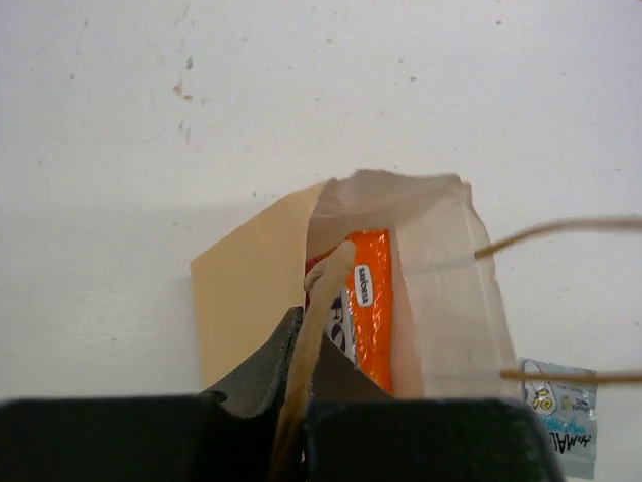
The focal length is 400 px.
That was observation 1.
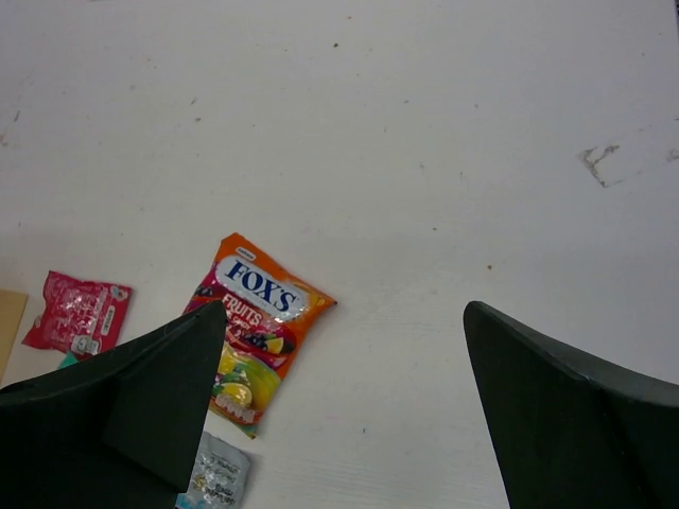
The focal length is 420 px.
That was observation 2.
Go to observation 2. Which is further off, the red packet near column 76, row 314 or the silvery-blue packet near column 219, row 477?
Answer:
red packet
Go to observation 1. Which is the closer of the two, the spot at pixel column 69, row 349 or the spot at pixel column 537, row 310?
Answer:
spot at pixel column 69, row 349
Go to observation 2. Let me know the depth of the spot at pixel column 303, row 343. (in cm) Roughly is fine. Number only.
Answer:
41
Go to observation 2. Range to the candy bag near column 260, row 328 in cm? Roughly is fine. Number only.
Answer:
39
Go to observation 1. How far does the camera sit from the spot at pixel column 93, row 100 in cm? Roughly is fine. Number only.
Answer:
37
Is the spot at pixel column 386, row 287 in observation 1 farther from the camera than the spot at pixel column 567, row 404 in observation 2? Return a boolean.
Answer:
true
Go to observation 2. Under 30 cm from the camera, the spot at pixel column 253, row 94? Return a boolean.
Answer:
false
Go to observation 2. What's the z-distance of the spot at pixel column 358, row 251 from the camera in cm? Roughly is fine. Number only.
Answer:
43
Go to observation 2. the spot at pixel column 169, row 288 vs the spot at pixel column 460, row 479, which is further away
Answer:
spot at pixel column 169, row 288
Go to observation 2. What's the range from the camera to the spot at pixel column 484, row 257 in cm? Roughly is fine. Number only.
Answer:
41
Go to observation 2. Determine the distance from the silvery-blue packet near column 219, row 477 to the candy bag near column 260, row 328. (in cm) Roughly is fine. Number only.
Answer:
15
